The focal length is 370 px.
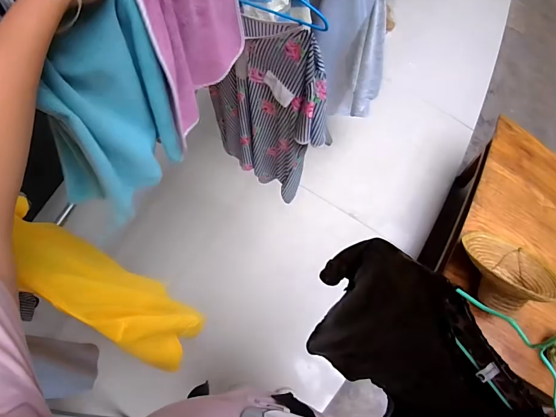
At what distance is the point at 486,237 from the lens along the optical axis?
1.132 m

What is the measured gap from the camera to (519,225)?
1175 mm

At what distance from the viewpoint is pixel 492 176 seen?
123.1 centimetres

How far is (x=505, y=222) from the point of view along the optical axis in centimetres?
118.2

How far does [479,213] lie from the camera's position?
3.928ft

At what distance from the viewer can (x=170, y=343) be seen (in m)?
0.602

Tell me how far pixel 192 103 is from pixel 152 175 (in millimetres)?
140

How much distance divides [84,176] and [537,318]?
1359 millimetres

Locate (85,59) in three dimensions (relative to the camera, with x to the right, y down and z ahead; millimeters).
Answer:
(-217, -173, 359)

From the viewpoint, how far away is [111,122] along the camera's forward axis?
43.7 centimetres

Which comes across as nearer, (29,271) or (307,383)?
(29,271)

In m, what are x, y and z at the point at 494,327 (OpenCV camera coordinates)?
(0.751, 0.399, 1.070)

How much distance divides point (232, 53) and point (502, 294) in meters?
0.994

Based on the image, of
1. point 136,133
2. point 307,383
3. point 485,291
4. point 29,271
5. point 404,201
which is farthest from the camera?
point 404,201

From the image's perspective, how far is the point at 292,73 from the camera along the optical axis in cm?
70.0

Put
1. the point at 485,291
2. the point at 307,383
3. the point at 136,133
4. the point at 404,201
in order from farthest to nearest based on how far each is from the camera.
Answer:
the point at 404,201 → the point at 307,383 → the point at 485,291 → the point at 136,133

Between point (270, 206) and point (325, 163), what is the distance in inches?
14.13

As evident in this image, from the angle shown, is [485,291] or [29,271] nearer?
[29,271]

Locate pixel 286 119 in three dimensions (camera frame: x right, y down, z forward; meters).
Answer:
(0.021, -0.203, 0.836)

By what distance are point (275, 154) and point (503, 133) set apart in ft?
3.153

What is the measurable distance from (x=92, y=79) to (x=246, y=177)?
1.295 meters

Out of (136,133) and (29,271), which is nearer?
(29,271)

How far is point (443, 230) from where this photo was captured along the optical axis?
146.5 cm
